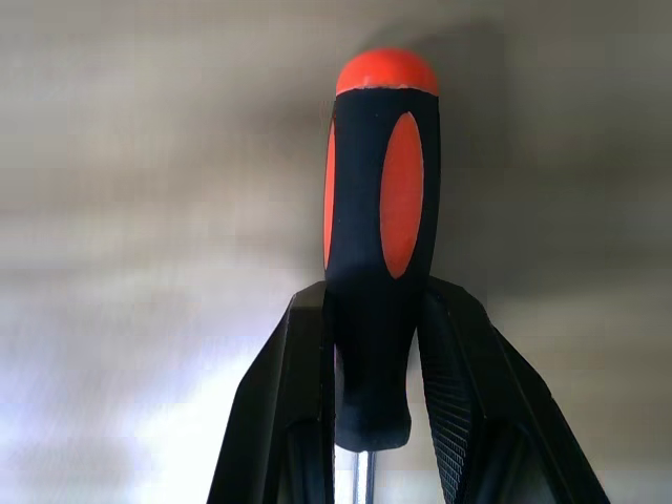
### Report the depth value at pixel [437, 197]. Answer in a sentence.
Looking through the camera, pixel [437, 197] is about 0.085 metres away.

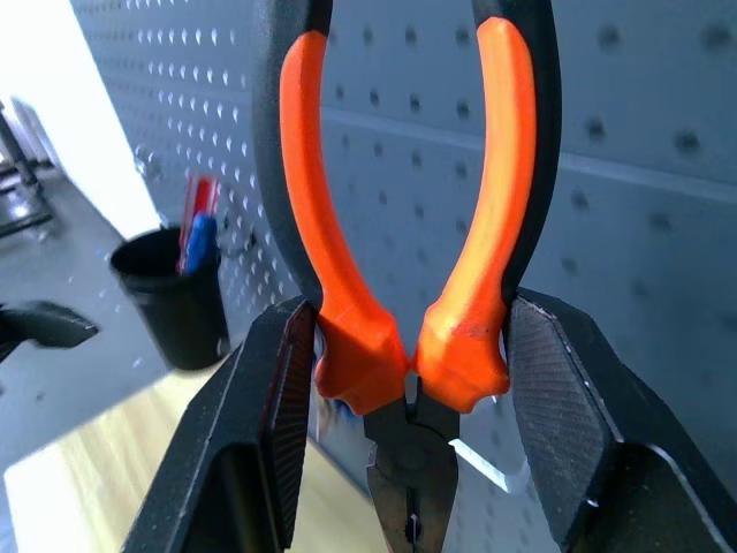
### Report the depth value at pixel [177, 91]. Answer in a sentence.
Looking through the camera, pixel [177, 91] is about 0.376 metres away.

